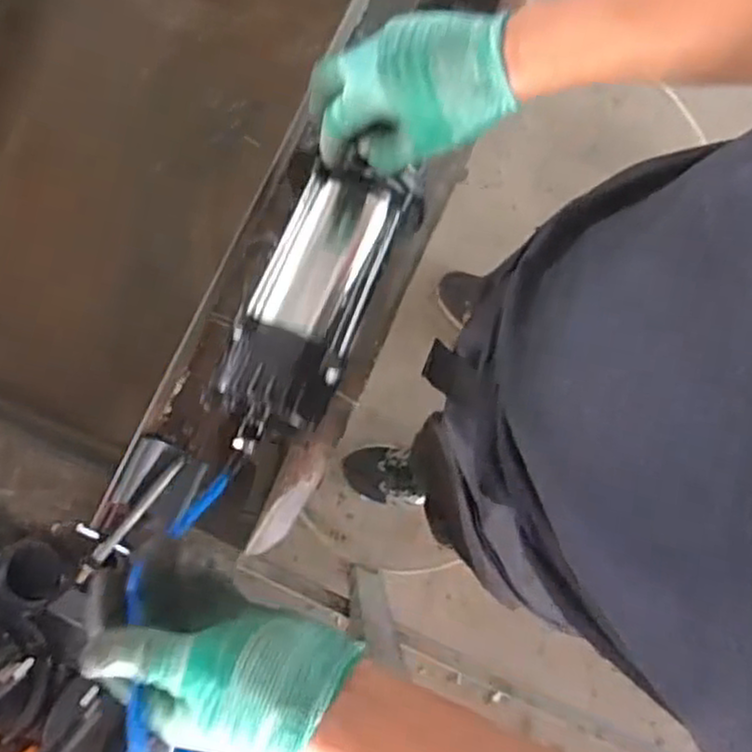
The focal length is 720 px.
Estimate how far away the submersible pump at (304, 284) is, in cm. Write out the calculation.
Opposite edges: (373, 172), (240, 452)
Actual span ≈ 23.9 cm
Apparent span = √((373 − 240)² + (452 − 172)²) = 310 px
Depth = focal length × actual span / apparent span = 720 × 23.9 / 310 = 55.5 cm
